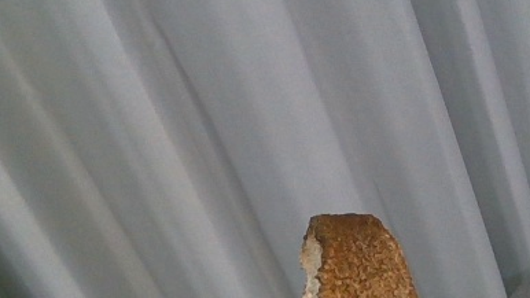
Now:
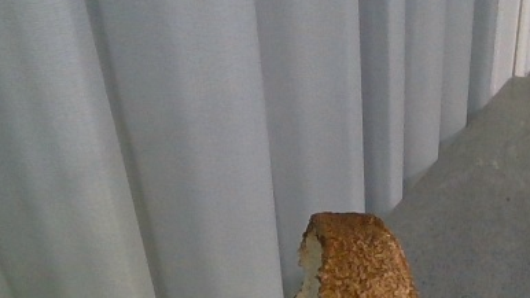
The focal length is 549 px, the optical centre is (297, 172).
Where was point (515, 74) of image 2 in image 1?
out of view
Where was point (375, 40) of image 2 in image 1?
[478, 125]
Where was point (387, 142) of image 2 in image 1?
[513, 208]
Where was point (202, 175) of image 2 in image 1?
hidden
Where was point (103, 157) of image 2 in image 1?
[247, 294]
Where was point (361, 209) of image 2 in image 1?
[495, 274]
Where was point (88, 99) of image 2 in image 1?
[229, 260]
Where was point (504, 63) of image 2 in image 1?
out of view
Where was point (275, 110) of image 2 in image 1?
[393, 208]
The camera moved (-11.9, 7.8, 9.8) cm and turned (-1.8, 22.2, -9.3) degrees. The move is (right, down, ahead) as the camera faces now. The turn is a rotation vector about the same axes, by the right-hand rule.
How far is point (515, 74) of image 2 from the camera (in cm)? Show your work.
In image 1: out of view, so can't triangulate
Depth by eye ≈ 101.2 cm
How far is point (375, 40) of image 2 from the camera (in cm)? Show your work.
In image 1: (478, 125)
Lens distortion: small
Without the rotation = (478, 125) rotated by (1.8, -22.2, 9.3) degrees = (266, 122)
Parallax in x = 266 - 375 = -109 px
Pixels from centre = 266 - 297 = -31 px
Depth = (focal length × move right - pixels from centre × move ahead) / parallax = (549 × (-11.9) - (-31) × 9.8) / (-109) = (-6533.1 - (-303.8)) / (-109) = -6229.3 / (-109) = 57.1 cm
